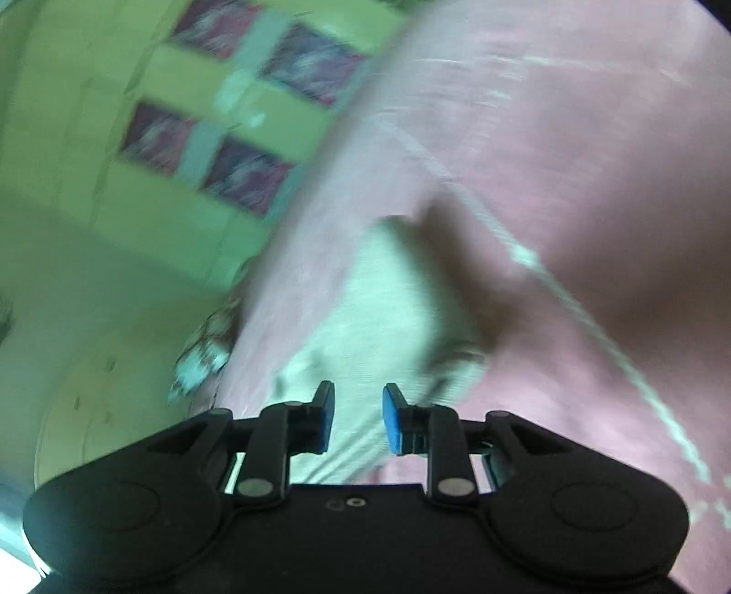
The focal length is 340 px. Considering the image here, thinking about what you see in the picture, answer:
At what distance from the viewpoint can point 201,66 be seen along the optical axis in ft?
4.44

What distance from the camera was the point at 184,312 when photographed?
1.83m

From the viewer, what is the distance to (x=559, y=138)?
0.18 m

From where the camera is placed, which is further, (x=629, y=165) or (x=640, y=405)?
(x=629, y=165)

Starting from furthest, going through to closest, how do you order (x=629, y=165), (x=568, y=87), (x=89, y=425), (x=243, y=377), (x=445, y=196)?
(x=89, y=425) > (x=243, y=377) > (x=445, y=196) > (x=568, y=87) > (x=629, y=165)

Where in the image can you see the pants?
(392, 311)

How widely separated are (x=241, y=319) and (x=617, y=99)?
117.9 cm

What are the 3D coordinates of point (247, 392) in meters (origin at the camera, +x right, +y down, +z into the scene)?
(-0.245, 0.173, 0.697)

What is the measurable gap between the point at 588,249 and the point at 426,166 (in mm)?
252

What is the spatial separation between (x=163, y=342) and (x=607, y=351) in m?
1.85

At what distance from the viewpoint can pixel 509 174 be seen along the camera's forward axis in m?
0.22

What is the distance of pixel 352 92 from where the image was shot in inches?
63.04

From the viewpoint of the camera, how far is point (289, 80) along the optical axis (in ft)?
4.96

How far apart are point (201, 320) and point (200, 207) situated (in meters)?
0.70

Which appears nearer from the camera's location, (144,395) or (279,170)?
(144,395)

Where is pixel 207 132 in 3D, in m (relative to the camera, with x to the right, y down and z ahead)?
(-0.870, -1.022, 1.603)

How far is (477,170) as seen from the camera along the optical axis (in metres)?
0.26

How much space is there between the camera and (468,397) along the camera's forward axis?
183 millimetres
